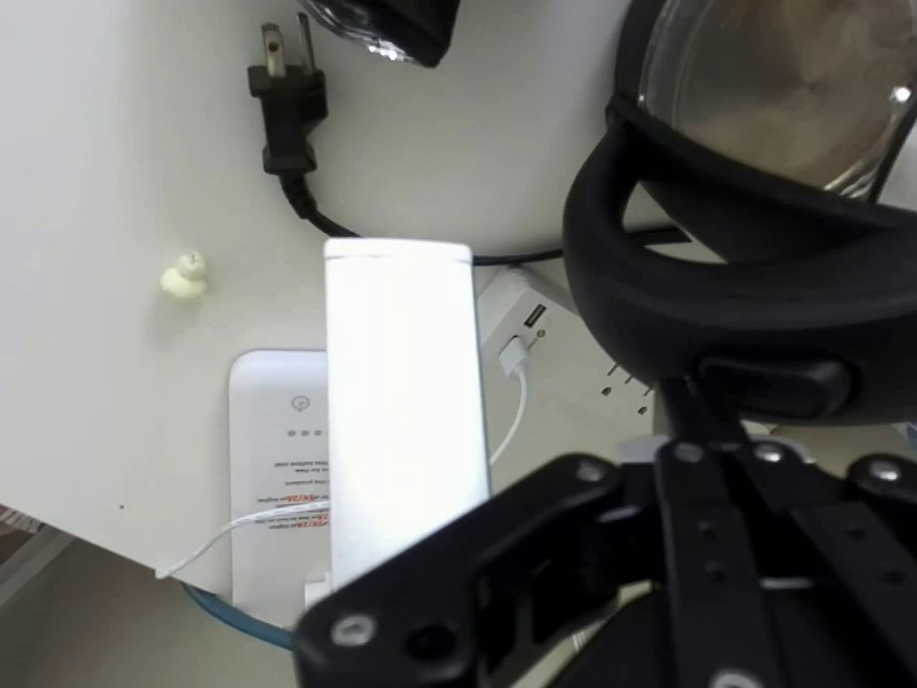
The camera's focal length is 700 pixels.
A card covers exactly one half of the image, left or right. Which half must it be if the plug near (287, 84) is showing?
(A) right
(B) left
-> A
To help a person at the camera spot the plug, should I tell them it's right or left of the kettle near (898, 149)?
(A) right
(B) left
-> B
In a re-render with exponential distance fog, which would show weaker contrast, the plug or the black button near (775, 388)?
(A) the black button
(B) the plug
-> B
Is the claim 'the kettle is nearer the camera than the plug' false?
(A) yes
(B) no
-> B
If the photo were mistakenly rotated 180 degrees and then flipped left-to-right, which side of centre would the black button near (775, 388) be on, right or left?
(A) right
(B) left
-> A
